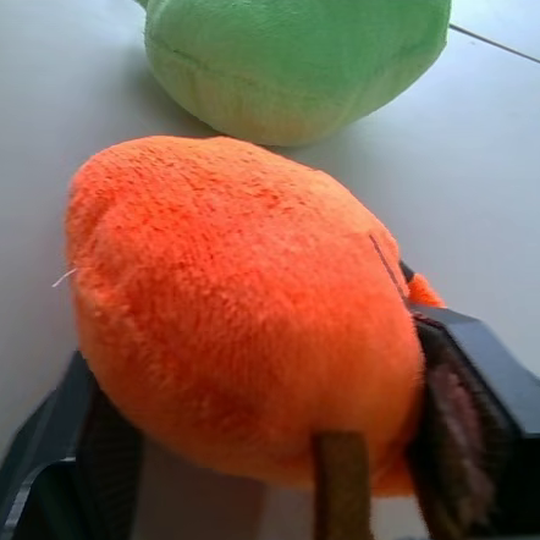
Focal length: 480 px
depth of the bright orange plush toy
I need it in cm. Round it.

Approximately 6 cm

Set the gripper width for the bright orange plush toy: how wide is it? I need it in cm. Round it.

Approximately 5 cm

